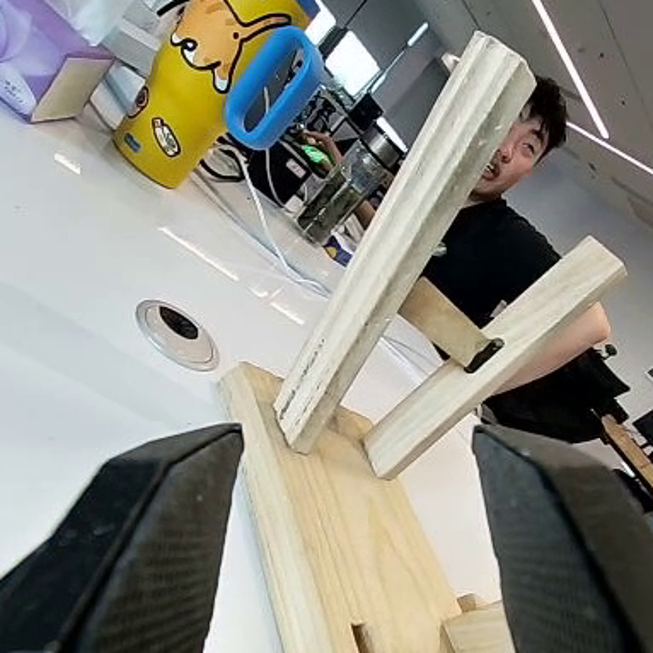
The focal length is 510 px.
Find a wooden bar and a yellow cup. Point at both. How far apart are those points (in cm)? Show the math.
Wooden bar: at (486, 92), depth ≈ 22.3 cm
Yellow cup: at (251, 0), depth ≈ 40.5 cm
Offset across the image ≈ 22.7 cm
Depth offset = 40.5 - 22.3 = 18.2 cm
Total distance = √(offset across the image² + depth offset²) = √(22.7² + 18.2²) = 29.1 cm
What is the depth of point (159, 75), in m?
0.436
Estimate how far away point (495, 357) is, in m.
0.297
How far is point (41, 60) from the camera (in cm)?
35.3
